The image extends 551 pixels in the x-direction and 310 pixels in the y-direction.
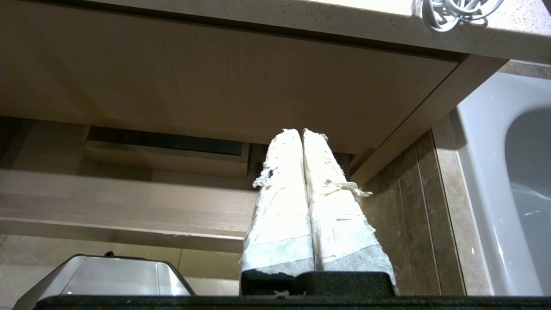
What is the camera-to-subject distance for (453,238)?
0.470 metres

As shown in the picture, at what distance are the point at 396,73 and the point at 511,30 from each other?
130mm

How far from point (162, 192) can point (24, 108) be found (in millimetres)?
329

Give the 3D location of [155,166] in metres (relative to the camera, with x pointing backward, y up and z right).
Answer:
(-0.722, -0.027, -0.320)

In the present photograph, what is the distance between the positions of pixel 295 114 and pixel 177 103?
8.32 inches

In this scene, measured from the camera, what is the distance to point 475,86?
417mm

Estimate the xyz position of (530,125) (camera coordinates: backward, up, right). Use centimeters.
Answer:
(-60.1, 6.6, 55.3)

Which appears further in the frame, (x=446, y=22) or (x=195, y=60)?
(x=195, y=60)

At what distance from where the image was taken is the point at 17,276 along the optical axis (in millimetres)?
787

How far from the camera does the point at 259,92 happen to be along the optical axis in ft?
1.474

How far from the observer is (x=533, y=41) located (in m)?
0.318

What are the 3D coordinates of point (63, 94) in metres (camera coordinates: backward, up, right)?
(-0.482, 0.109, -0.378)

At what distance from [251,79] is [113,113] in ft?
0.991

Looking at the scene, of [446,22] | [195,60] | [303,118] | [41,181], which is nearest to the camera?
[446,22]

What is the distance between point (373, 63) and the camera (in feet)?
1.251

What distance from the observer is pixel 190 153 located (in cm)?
66.9

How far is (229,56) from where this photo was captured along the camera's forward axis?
38.0cm

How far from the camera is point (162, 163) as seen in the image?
70.5 cm

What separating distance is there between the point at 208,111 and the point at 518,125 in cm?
64.6

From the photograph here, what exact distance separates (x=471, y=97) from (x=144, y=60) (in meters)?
0.617

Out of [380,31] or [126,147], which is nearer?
[380,31]

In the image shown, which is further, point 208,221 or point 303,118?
point 208,221

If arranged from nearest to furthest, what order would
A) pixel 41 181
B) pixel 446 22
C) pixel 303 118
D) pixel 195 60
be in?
pixel 446 22, pixel 195 60, pixel 303 118, pixel 41 181
